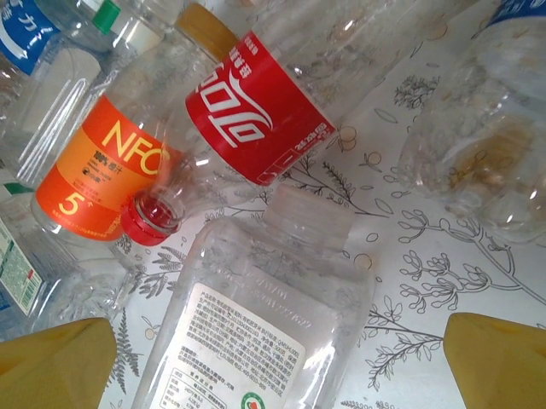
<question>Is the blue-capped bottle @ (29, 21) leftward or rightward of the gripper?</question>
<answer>Left.</answer>
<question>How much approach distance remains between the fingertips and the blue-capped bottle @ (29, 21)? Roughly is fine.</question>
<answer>18 centimeters.</answer>
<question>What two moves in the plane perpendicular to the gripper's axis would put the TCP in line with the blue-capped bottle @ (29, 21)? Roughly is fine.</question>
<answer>Left 16 centimeters; up 9 centimeters.</answer>
